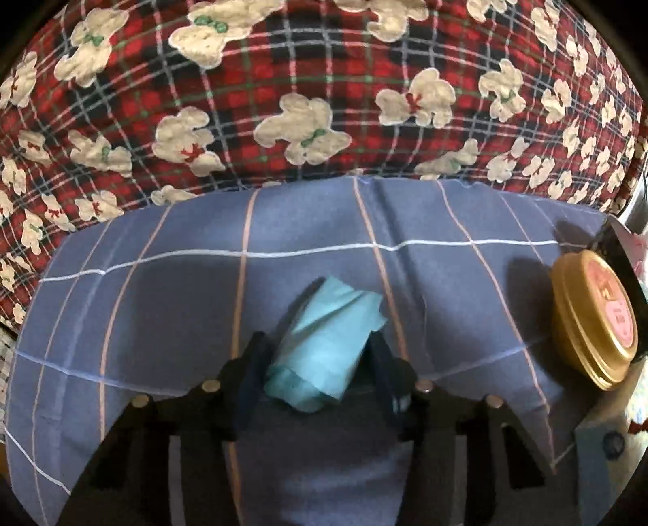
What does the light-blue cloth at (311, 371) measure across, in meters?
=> For the light-blue cloth at (311, 371), the width is 0.035m.
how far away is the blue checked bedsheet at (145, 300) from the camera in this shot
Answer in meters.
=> From the lens, the blue checked bedsheet at (145, 300) is about 0.138m away.
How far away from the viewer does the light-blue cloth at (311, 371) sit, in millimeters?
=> The depth of the light-blue cloth at (311, 371) is 96mm.
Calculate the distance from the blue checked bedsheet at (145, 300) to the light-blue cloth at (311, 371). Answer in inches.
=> The estimated distance from the light-blue cloth at (311, 371) to the blue checked bedsheet at (145, 300) is 4.9in.
